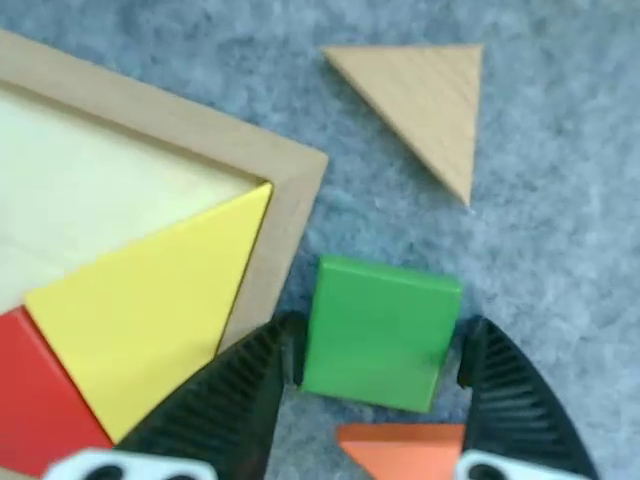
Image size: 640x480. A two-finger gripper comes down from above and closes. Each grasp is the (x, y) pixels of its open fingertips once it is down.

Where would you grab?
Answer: [[356, 166], [508, 14]]

